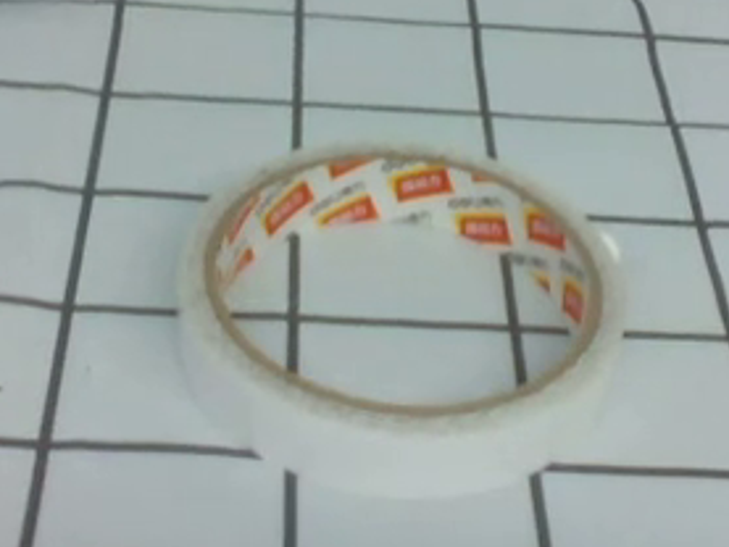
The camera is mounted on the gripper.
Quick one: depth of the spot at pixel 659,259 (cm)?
39.8 centimeters
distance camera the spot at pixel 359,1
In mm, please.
476 millimeters
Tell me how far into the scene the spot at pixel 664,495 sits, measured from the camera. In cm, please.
34.0 centimeters
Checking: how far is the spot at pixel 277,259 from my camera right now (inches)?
15.0 inches
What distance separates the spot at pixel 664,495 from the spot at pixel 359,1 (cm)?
19.9 centimeters
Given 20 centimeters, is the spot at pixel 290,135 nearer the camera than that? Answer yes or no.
no
